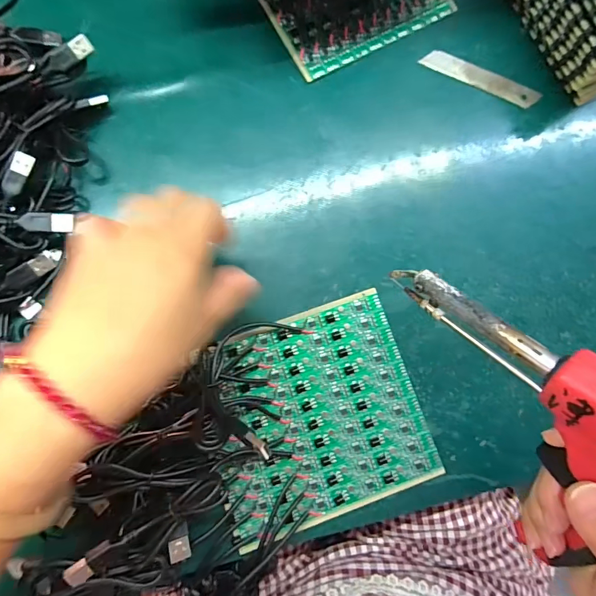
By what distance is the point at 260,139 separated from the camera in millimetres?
321

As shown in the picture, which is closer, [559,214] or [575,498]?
[575,498]

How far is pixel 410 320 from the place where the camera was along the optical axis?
307 millimetres

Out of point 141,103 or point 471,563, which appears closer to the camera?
point 141,103

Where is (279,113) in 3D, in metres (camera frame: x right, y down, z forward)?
(-0.015, -0.146, 0.322)

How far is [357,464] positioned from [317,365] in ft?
0.249

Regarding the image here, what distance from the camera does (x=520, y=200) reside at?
319mm

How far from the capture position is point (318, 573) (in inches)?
14.00

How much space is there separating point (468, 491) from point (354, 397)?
0.358 feet

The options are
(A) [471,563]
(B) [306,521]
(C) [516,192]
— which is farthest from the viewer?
(A) [471,563]

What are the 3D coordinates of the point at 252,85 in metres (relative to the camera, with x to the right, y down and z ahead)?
(-0.036, -0.169, 0.323)

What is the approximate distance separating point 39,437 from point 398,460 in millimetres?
226

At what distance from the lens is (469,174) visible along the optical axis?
0.317m

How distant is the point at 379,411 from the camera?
296mm

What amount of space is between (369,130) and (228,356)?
0.210m

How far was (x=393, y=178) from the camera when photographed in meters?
0.318

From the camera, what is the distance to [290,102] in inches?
12.70

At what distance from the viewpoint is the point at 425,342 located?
0.307 m

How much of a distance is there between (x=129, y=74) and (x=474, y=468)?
0.401 metres

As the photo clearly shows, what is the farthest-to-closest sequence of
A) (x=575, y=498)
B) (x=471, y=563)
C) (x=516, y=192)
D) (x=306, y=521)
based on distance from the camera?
(x=471, y=563)
(x=516, y=192)
(x=306, y=521)
(x=575, y=498)

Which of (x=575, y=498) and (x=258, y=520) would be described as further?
(x=258, y=520)

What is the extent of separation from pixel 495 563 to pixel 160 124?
47.9 cm

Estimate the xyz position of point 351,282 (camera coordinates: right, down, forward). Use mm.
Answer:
(41, -12, 310)
